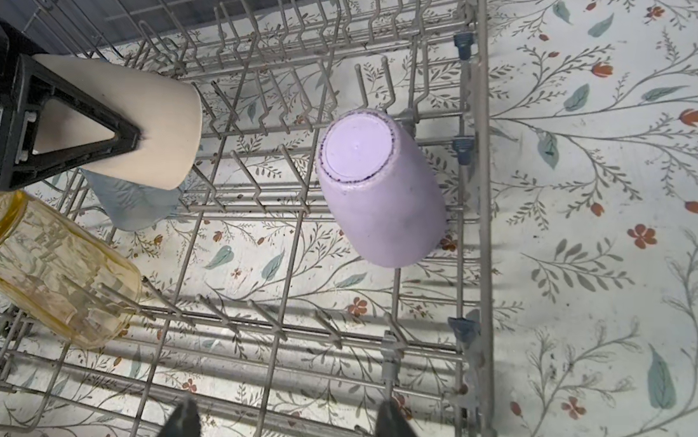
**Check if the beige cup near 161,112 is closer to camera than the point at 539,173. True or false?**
true

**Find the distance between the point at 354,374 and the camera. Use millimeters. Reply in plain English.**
The depth of the point at 354,374 is 345 millimeters.

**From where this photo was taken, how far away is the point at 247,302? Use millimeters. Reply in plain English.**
In this image, the depth of the point at 247,302 is roughly 394 millimeters.

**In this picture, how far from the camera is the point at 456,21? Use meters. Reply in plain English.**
The distance from the camera to the point at 456,21 is 0.473 meters.

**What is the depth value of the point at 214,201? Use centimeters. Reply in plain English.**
The point at 214,201 has a depth from the camera of 44.6 centimeters.

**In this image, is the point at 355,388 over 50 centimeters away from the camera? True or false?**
false

